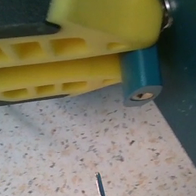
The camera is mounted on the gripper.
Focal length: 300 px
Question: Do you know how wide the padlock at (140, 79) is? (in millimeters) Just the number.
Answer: 13

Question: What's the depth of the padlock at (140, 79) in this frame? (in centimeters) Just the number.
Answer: 9.8

